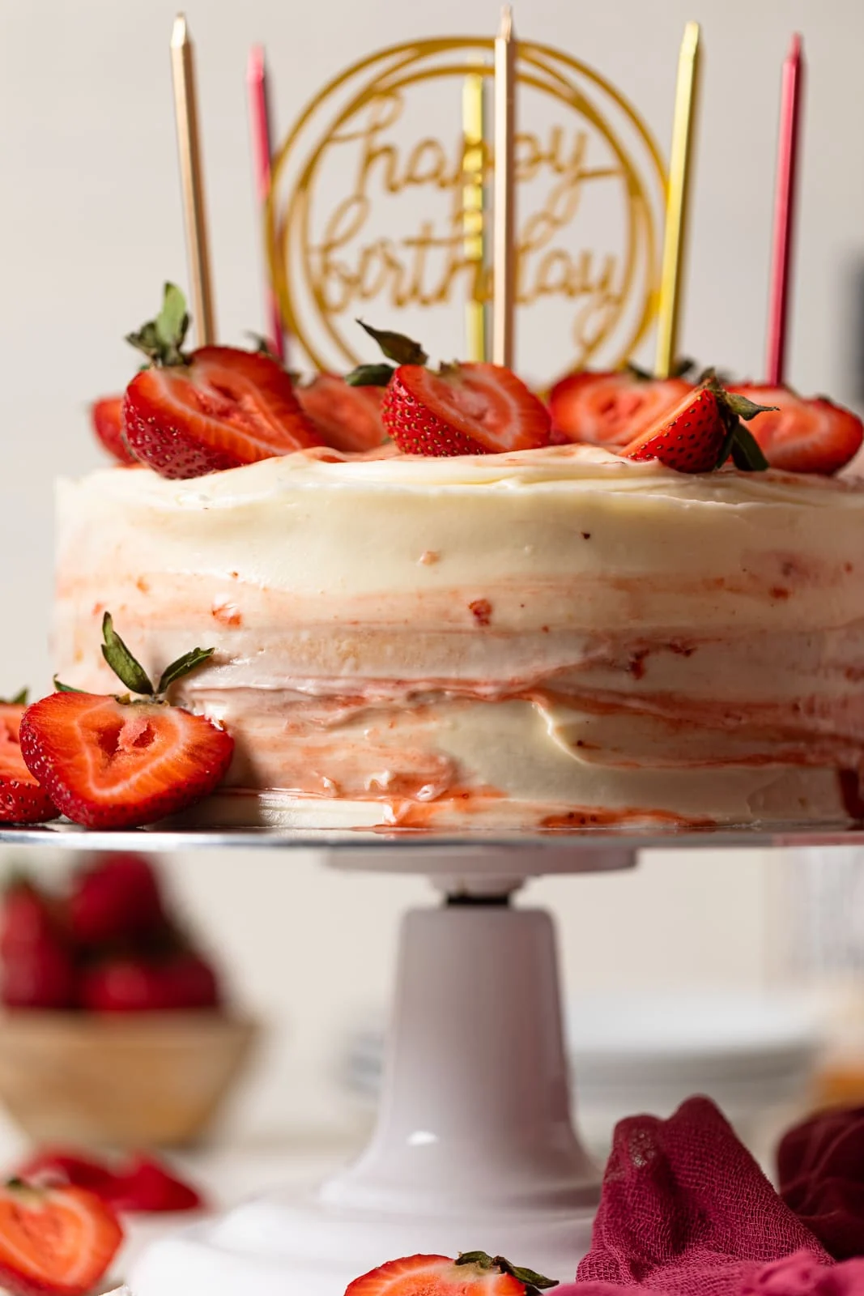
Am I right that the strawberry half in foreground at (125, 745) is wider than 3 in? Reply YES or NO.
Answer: NO
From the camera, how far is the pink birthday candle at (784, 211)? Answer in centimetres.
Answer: Around 62 cm.
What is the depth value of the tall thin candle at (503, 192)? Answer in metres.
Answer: Close to 0.58 m.
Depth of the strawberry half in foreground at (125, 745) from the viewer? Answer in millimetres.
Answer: I'd estimate 543 mm.
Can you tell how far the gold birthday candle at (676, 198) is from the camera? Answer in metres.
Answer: Maybe 0.62 m.
